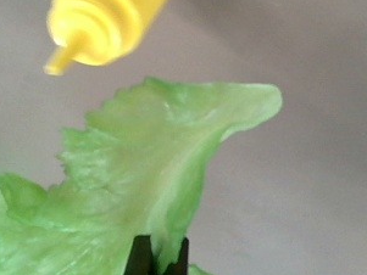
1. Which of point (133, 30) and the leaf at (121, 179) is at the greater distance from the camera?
point (133, 30)
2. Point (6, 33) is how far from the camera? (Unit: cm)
43.6
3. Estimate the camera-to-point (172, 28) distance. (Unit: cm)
37.9
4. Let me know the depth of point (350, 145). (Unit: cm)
40.6
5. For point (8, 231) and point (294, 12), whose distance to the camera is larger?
point (294, 12)
